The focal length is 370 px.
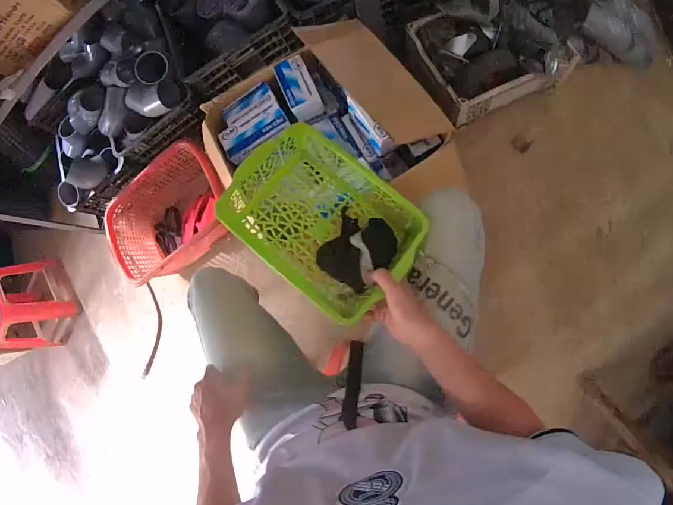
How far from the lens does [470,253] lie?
22.60 inches

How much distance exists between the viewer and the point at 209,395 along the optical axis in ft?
1.730

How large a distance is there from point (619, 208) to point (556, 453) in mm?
1217

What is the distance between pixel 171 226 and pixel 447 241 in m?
1.024

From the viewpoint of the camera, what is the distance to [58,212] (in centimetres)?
132.9

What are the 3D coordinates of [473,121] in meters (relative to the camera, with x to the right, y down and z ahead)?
(0.440, -0.418, 1.070)

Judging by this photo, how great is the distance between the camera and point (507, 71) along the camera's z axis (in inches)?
33.56

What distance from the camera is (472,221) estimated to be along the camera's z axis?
588mm

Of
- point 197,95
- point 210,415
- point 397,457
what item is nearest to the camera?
point 397,457

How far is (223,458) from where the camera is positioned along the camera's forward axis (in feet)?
1.505

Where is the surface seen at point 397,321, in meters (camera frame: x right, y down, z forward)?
(0.087, 0.100, 0.518)

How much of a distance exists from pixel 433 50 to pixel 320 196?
2.088 feet

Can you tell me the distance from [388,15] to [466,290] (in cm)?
85.7

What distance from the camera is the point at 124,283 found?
1.267 m

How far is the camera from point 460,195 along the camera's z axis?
585mm

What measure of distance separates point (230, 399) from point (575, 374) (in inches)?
40.40

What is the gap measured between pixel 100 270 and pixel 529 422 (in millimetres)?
1533

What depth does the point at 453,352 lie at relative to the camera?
48.4 centimetres

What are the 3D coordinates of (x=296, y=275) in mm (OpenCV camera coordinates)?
(-67, 39, 620)

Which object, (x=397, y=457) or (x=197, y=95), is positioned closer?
(x=397, y=457)

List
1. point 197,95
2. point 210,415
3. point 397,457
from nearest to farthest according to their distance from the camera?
1. point 397,457
2. point 210,415
3. point 197,95
